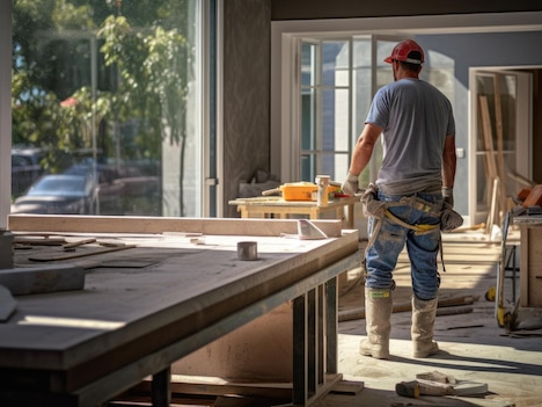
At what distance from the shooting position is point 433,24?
9408 millimetres

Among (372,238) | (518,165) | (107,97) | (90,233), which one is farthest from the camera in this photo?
(518,165)

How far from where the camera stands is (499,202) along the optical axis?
14583mm

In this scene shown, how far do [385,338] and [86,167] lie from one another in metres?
3.84

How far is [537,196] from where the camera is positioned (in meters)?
6.68

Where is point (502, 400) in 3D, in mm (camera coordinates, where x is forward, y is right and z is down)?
(4557, 1077, 918)

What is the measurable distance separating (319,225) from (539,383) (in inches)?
62.9

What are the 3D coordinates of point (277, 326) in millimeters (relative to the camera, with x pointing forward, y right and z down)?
(4270, 28, 534)

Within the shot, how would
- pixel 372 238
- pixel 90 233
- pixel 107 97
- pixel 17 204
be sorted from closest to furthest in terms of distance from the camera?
pixel 90 233
pixel 372 238
pixel 17 204
pixel 107 97

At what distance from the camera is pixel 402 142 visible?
5490mm

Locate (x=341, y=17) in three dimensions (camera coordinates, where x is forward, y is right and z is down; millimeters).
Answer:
(9660, 690, -1825)

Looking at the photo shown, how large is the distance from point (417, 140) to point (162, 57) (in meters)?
3.70

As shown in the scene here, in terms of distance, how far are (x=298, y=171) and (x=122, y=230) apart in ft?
18.8

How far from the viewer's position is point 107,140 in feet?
29.2

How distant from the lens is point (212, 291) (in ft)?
8.39

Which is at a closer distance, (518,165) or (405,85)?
(405,85)

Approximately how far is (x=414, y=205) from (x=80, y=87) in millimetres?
3914

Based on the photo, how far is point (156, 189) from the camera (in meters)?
8.62

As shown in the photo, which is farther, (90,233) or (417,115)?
(417,115)

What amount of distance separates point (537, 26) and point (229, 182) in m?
3.26

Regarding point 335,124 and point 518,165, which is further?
point 518,165

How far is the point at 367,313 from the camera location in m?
5.62

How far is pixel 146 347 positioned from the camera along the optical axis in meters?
2.21
